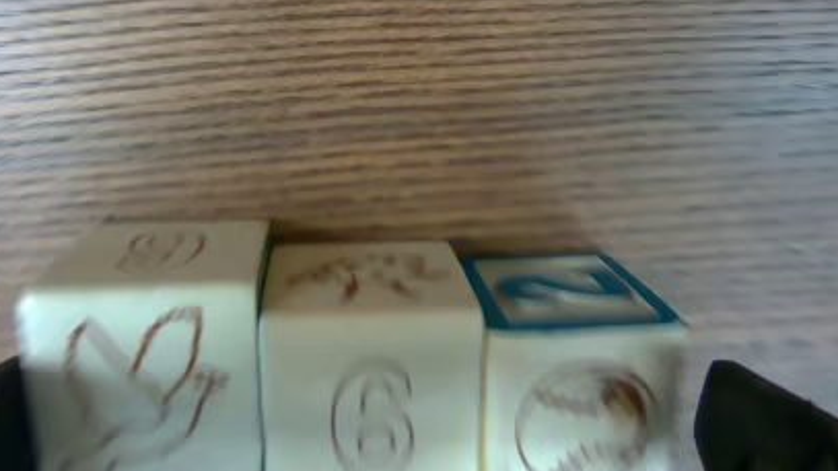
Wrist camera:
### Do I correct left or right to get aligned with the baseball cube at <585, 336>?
right

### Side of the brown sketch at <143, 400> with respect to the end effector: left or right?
It's left for the brown sketch at <143, 400>.

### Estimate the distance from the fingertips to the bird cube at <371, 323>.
Roughly 1.3 cm.

